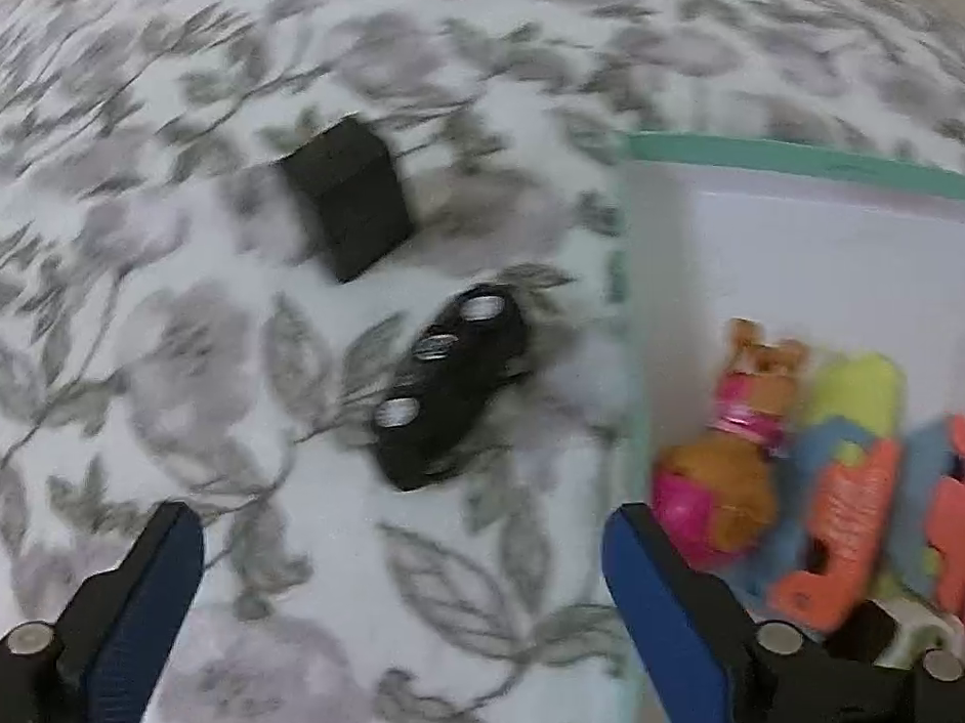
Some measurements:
**Question:** In standard image coordinates, where y grows downward, which of the black cube at [351, 196] or the black toy car has the smaller y value?
**Answer:** The black cube

**Question:** After applying np.flipud to the image, which would appear higher, the black cube at [351, 196] or the black toy car?
**Answer:** The black toy car

